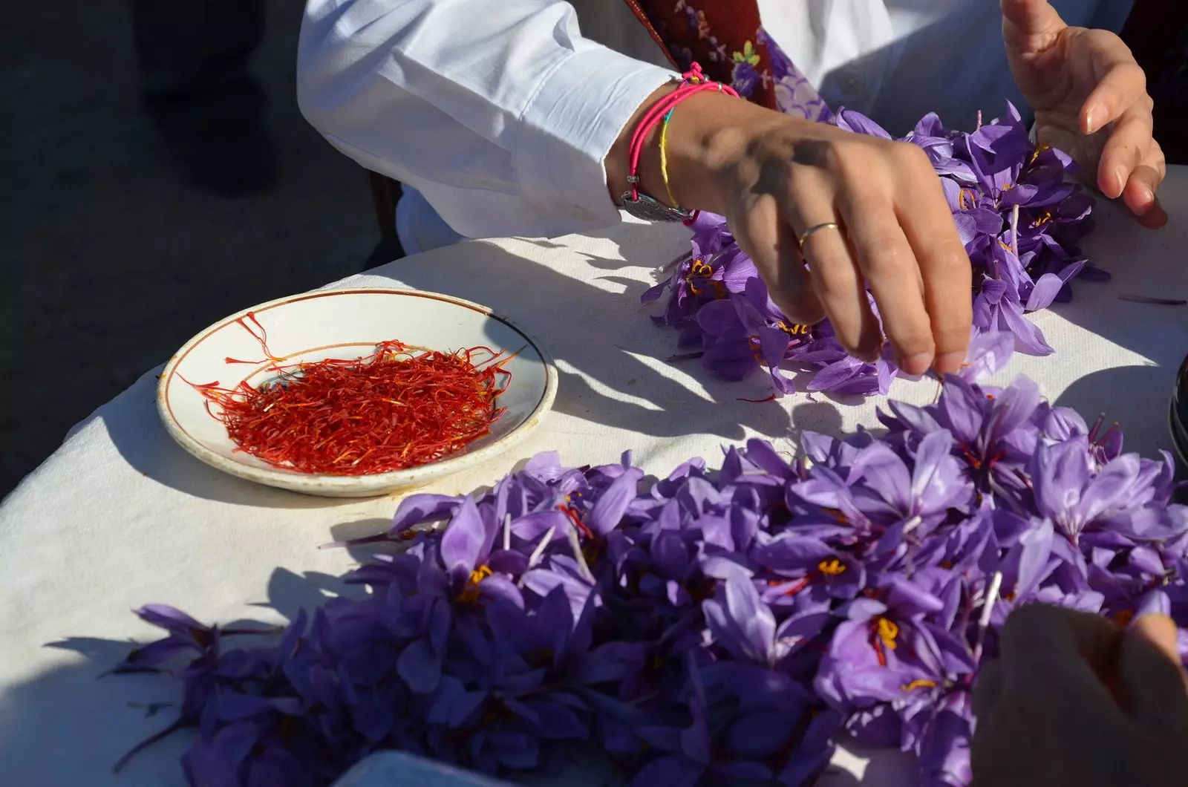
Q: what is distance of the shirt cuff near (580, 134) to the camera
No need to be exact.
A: The depth is 62 centimeters.
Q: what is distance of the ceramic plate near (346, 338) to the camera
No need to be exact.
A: The depth is 61 centimeters.
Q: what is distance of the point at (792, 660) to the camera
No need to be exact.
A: The depth is 44 centimeters.
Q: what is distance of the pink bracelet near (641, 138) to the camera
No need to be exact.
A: The depth is 61 centimeters.
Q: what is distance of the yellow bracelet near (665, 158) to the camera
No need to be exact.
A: The depth is 60 centimeters.
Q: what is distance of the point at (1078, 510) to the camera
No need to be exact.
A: The depth is 46 centimeters.
